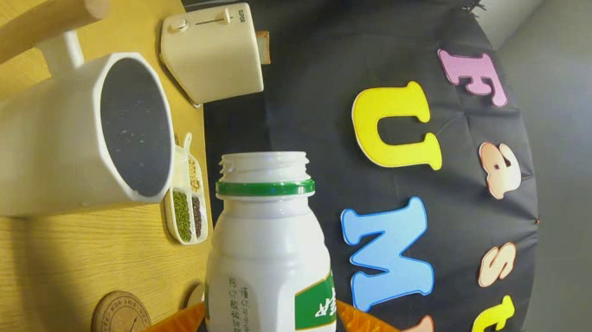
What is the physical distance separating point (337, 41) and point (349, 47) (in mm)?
38

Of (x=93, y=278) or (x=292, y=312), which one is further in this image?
(x=93, y=278)

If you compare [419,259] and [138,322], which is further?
[419,259]

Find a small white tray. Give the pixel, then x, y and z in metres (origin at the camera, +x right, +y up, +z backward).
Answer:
[187, 202], at (-0.152, -0.057, -0.373)

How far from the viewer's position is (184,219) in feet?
1.139

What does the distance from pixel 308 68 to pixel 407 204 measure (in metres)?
0.476

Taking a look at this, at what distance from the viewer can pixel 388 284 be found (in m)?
0.633

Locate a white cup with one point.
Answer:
(70, 138)

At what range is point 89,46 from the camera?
7.62 inches

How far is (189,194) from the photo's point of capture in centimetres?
38.4

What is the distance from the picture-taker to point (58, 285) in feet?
0.375

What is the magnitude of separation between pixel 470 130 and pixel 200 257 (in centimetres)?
79.9

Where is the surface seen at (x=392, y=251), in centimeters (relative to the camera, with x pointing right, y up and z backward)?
(24.5, -23.7, -64.9)

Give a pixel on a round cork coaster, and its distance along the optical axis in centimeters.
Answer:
(120, 320), 16.1 centimeters

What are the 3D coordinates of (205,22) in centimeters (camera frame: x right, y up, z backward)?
(-12.7, 25.1, -35.7)

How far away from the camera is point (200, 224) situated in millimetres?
398

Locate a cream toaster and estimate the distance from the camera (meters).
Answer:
[215, 52], 0.384 meters

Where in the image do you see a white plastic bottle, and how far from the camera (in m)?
(269, 277), 0.082 m

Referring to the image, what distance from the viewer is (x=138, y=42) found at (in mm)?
310

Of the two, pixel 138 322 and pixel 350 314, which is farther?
pixel 138 322

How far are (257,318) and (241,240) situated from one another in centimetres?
3.1

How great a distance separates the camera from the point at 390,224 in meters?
0.661
